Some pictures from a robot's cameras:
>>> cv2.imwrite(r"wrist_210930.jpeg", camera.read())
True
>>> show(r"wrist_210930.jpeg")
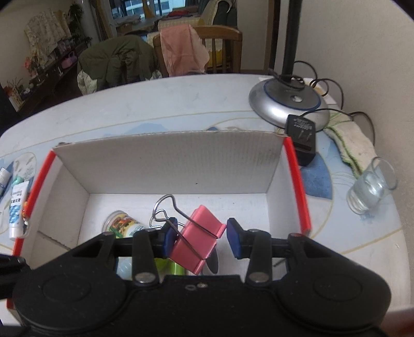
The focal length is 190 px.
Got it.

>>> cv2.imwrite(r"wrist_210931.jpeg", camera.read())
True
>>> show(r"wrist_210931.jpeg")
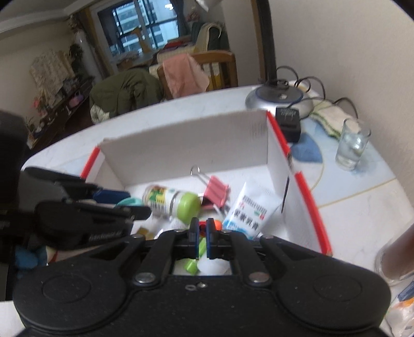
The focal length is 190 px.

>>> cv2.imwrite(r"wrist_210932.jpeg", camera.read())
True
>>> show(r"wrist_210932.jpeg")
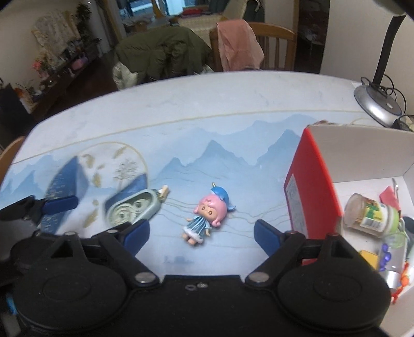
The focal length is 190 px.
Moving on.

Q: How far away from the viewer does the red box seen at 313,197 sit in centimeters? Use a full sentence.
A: The red box seen at 313,197 is at a depth of 15.3 cm.
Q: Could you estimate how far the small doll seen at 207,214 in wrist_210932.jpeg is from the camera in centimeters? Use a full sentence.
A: The small doll seen at 207,214 in wrist_210932.jpeg sits 21.3 cm from the camera.
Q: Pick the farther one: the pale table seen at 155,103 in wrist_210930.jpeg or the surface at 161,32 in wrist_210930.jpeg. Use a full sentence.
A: Of the pale table seen at 155,103 in wrist_210930.jpeg and the surface at 161,32 in wrist_210930.jpeg, the camera is farther from the surface at 161,32 in wrist_210930.jpeg.
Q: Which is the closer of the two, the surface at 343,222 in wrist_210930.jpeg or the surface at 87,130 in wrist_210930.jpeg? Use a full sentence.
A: Looking at the surface at 343,222 in wrist_210930.jpeg and the surface at 87,130 in wrist_210930.jpeg, the camera sits closer to the surface at 343,222 in wrist_210930.jpeg.
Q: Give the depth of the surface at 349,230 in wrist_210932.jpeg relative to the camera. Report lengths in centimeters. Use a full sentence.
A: The surface at 349,230 in wrist_210932.jpeg appears at a camera distance of 19.4 cm.
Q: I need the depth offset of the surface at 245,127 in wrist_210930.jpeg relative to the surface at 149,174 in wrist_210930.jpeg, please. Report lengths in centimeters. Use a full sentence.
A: Relative to the surface at 149,174 in wrist_210930.jpeg, the surface at 245,127 in wrist_210930.jpeg is further back by 10.5 cm.
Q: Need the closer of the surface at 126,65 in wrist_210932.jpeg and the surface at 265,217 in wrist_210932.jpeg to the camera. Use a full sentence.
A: In the comparison between the surface at 126,65 in wrist_210932.jpeg and the surface at 265,217 in wrist_210932.jpeg, the closer to the camera is the surface at 265,217 in wrist_210932.jpeg.
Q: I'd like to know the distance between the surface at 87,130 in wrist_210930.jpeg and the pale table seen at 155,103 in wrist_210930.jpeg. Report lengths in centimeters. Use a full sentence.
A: The straight-line distance between the surface at 87,130 in wrist_210930.jpeg and the pale table seen at 155,103 in wrist_210930.jpeg is 16.9 cm.
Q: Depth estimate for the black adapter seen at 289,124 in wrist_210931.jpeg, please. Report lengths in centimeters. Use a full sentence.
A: In camera coordinates, the black adapter seen at 289,124 in wrist_210931.jpeg has a depth of 32.7 cm.
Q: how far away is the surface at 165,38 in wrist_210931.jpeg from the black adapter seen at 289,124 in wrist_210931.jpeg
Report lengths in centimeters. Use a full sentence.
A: The direct distance between the black adapter seen at 289,124 in wrist_210931.jpeg and the surface at 165,38 in wrist_210931.jpeg works out to 480.5 cm.
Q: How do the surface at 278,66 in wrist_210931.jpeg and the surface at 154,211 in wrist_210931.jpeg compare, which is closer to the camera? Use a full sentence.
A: The surface at 278,66 in wrist_210931.jpeg and the surface at 154,211 in wrist_210931.jpeg differ in depth, and the closer of them is the surface at 154,211 in wrist_210931.jpeg.
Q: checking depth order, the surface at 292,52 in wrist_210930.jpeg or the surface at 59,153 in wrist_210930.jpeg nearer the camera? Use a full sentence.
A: Looking at the surface at 292,52 in wrist_210930.jpeg and the surface at 59,153 in wrist_210930.jpeg, what sits nearer the lens is the surface at 59,153 in wrist_210930.jpeg.
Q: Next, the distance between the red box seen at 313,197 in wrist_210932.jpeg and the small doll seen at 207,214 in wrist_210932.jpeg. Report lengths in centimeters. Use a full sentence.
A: The real-world distance between the red box seen at 313,197 in wrist_210932.jpeg and the small doll seen at 207,214 in wrist_210932.jpeg is approximately 11.4 cm.
